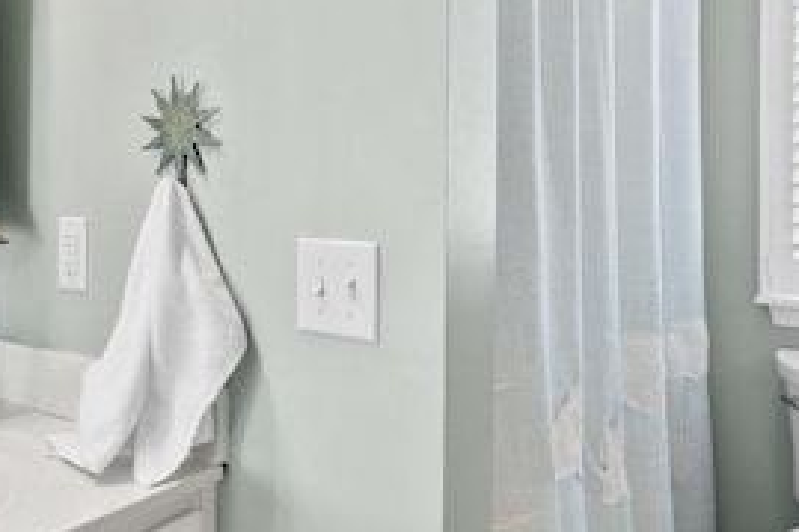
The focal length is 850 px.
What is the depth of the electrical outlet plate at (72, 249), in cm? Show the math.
Edge pixels: (72, 216), (72, 292)
Actual span ≈ 12.1 cm
Span in the image = 292 − 216 = 76 px
Distance from the camera = focal length × actual span ÷ span in the image = 850 × 12.1 ÷ 76 = 135.3 cm
